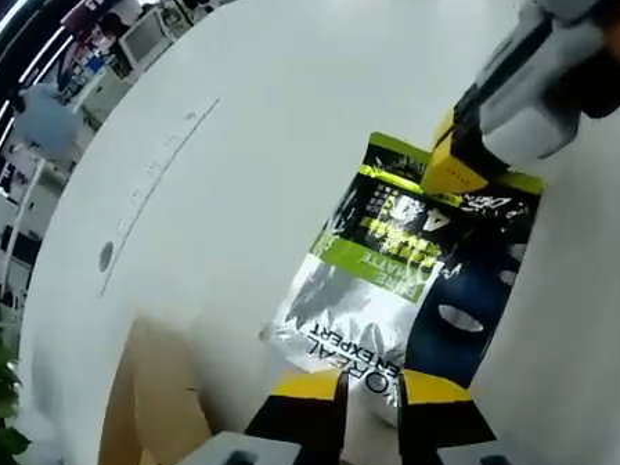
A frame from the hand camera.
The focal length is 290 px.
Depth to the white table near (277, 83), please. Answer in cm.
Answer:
Close to 29.8 cm.
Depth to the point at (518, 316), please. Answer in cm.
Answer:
Close to 12.1 cm.
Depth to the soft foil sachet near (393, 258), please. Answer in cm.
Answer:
Close to 16.2 cm.
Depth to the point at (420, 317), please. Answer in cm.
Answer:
Close to 14.2 cm.
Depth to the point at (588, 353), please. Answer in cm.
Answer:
Close to 9.2 cm.
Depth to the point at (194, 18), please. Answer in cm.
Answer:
Close to 225.8 cm.
